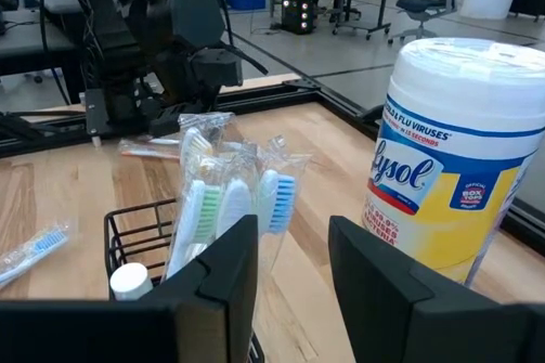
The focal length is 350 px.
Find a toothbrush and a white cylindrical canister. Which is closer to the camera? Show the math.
Toothbrush: at (277, 184), depth ≈ 15.5 cm
White cylindrical canister: at (478, 90), depth ≈ 20.4 cm
Depths: 15.5 < 20.4
Closer to the camera: toothbrush
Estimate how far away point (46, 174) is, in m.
0.492
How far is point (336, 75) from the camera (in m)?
3.500
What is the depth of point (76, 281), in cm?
33.8
